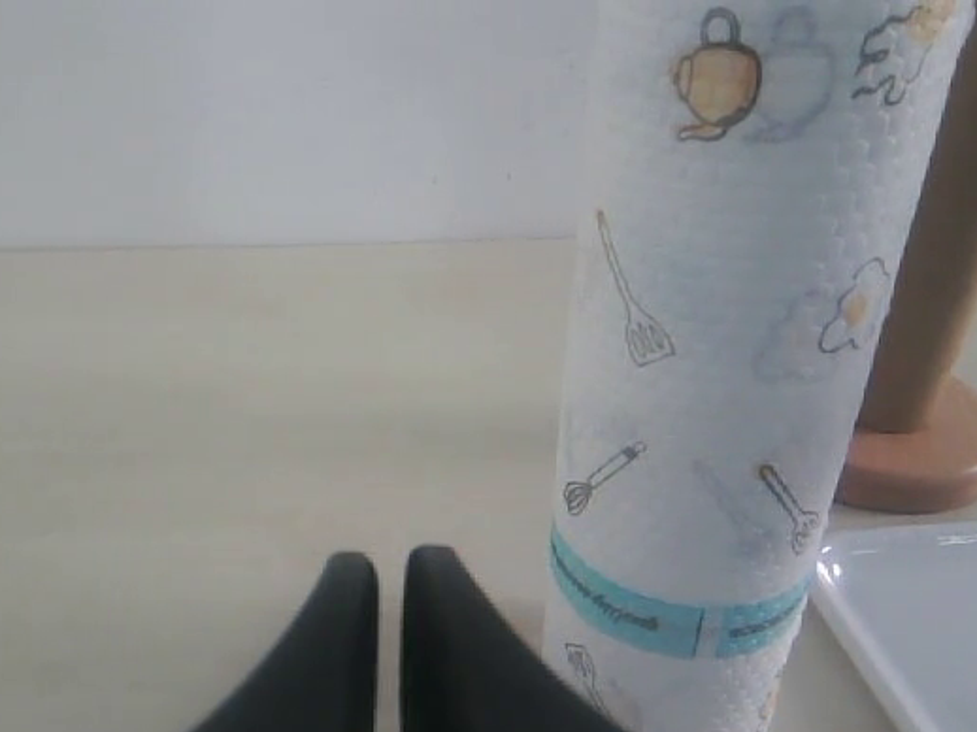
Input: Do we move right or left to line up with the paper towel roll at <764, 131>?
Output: right
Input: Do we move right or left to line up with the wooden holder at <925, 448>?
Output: right
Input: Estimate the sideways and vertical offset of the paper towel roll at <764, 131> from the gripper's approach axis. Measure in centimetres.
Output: 7.5cm right, 5.8cm up
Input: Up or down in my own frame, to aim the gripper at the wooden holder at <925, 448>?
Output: down
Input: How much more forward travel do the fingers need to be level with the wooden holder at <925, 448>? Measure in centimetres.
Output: approx. 29.1cm
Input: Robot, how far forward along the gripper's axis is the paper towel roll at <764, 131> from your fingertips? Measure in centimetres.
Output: approx. 9.9cm
